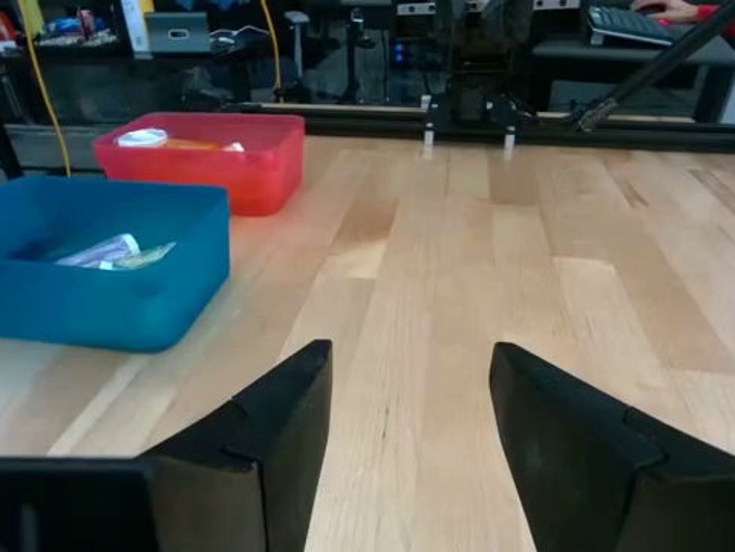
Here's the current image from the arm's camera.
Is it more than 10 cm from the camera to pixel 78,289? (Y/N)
Y

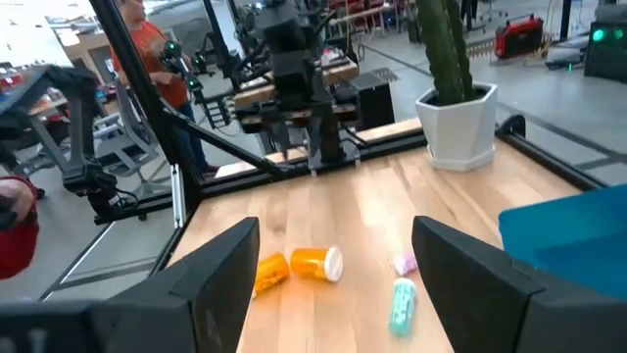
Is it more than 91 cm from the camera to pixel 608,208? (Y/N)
N

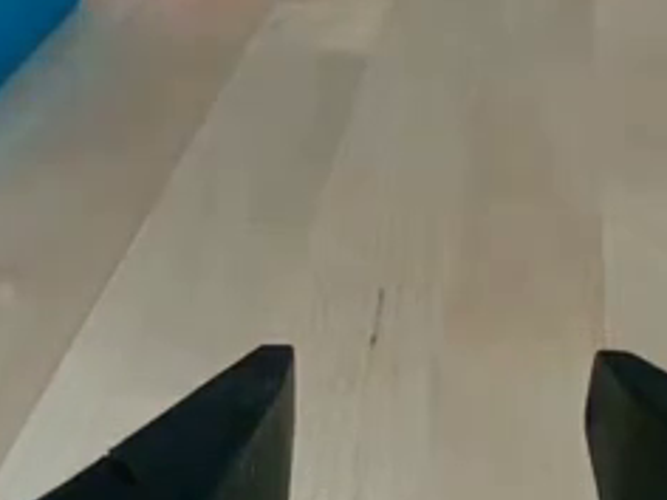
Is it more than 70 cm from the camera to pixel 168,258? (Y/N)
N

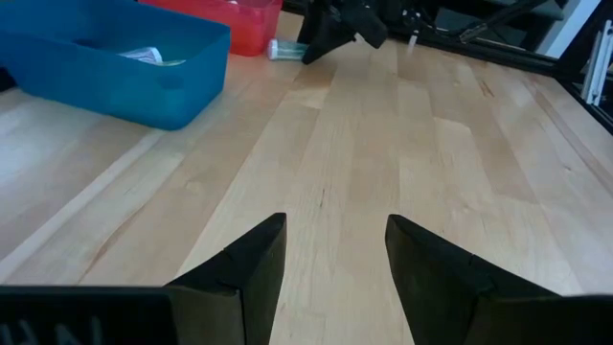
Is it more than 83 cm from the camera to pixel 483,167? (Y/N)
N

